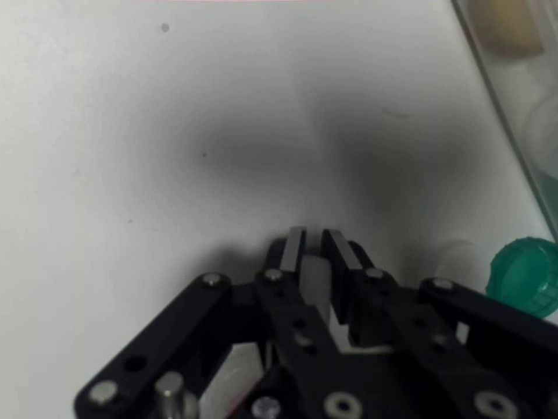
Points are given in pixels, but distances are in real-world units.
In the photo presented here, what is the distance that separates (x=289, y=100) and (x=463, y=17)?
7.6 cm

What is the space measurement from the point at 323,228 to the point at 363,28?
0.080 meters

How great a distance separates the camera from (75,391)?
0.517 ft

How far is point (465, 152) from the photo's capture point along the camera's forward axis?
0.181m

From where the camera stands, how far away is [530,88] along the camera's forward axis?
17.8 centimetres

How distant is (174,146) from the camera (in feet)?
0.475

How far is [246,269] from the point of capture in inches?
6.53

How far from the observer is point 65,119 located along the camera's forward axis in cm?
13.2

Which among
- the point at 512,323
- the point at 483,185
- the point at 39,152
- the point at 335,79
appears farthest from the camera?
the point at 483,185

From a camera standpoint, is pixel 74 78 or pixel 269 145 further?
pixel 269 145

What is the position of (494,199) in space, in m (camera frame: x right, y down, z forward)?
(0.097, -0.004, 0.192)

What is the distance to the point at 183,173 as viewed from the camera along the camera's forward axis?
5.84 inches

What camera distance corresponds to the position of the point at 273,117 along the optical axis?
0.503 feet

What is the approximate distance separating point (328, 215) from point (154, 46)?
0.308 feet

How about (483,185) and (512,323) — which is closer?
(512,323)

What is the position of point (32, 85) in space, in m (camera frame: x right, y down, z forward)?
(-0.083, -0.042, 0.126)

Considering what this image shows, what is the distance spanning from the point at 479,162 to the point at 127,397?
6.68 inches

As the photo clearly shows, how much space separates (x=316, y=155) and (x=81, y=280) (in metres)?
0.105

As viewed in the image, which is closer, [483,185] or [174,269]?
[174,269]

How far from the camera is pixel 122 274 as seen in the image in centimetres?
15.1

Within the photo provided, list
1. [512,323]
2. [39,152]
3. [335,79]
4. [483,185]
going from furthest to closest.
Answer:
[483,185], [335,79], [39,152], [512,323]

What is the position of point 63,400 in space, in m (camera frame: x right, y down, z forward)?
(-0.090, 0.080, 0.157)

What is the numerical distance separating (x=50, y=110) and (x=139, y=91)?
0.103 feet
